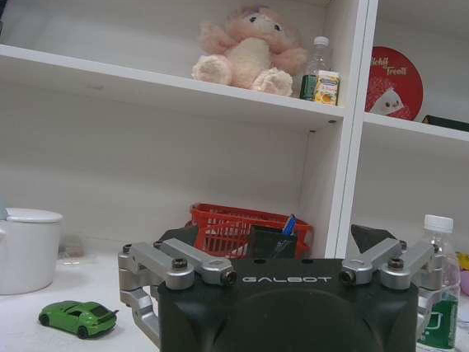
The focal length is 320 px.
Identify whichever of the tiny green toy car and the red basket lies farther from the camera.
the red basket

Identify whichever of the small box located at [328, 80] and the white mug lies farther from the camera.
the small box

Let's figure out how wide the tiny green toy car is. Use cm. A rough figure will do.
3 cm

